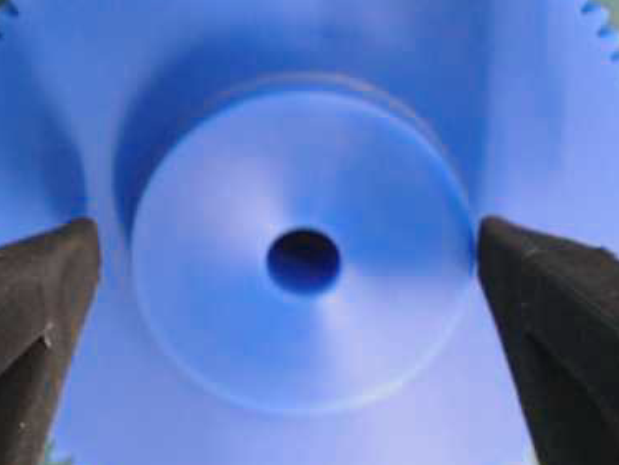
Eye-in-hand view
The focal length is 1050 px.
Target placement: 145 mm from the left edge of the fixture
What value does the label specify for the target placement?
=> The label specifies a target placement of 145 mm.
What is the depth value of pixel (575, 139)? Tell me briefly.
=> Estimated at 0.172 metres.
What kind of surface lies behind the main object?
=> A smooth blue surface
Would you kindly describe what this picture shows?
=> The picture shows a close view of a round blue part with a dark hole at its centre, positioned between two dark gripper fingers above a blue surface.
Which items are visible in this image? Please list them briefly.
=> Round part with a central hole, two dark gripper fingers
Let me know the depth of the point at (303, 32). Answer in a sentence.
=> The depth is 0.163 metres.
What distance is pixel (421, 245) from the camera at? Answer in a sentence.
=> The depth is 0.169 metres.
Pixel (575, 139) to the point at (303, 32), how far? Tell me briefly.
=> Straight line: 0.048 metres.
